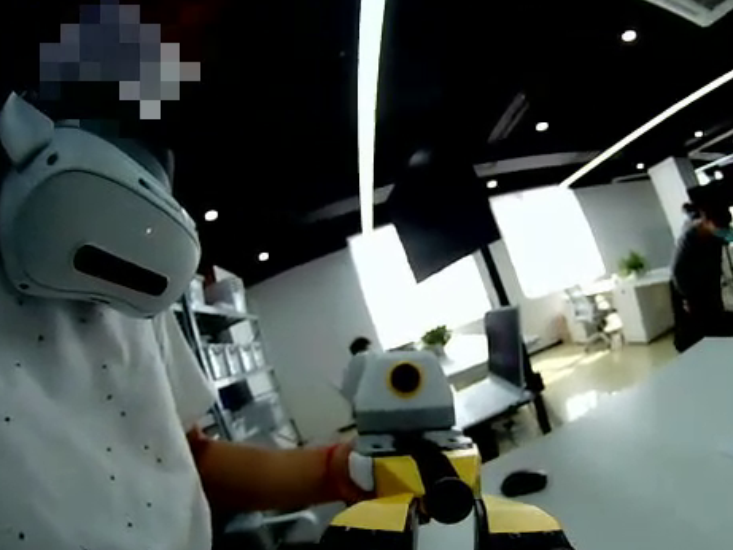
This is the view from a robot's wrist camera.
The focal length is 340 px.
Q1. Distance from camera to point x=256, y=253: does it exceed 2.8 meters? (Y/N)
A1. Y.

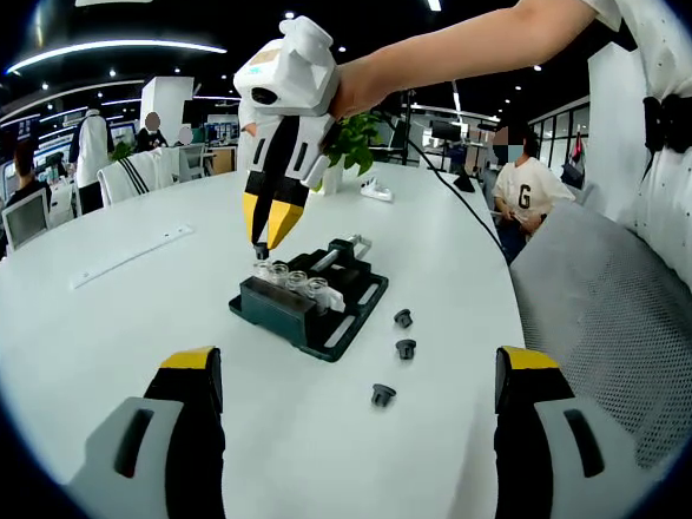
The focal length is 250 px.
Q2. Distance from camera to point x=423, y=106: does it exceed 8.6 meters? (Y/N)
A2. N.

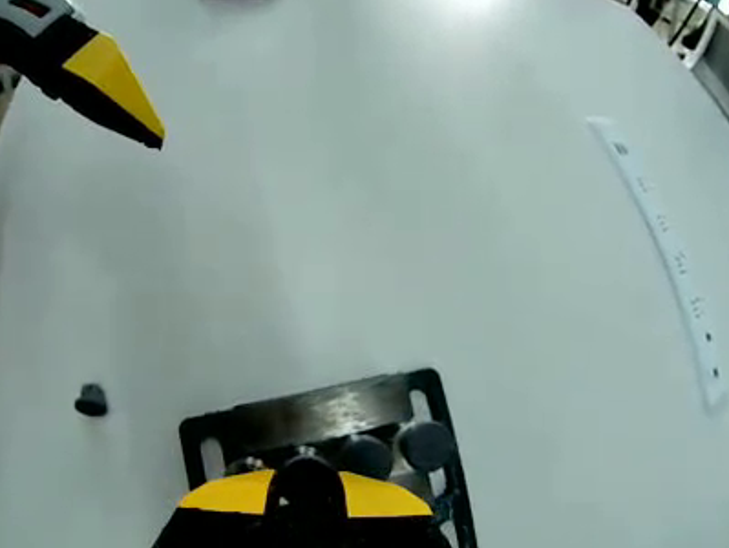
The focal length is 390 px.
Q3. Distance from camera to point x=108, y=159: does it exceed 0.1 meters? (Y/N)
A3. Y.

